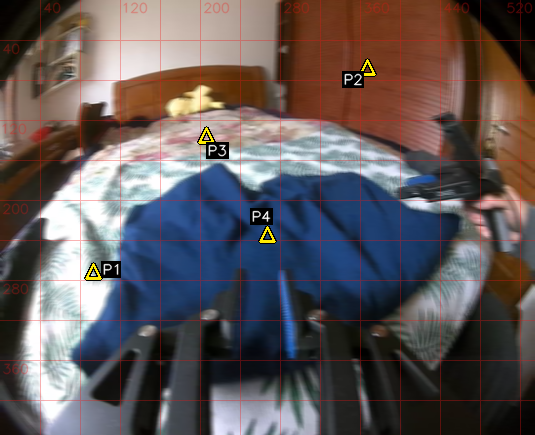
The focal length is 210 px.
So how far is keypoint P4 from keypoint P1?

25.1 centimeters.

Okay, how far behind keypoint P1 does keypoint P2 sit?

59.8 centimeters.

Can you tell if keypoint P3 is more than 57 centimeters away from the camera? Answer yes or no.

Yes.

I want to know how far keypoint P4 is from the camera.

26.4 centimeters.

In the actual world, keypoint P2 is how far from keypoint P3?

100.1 centimeters.

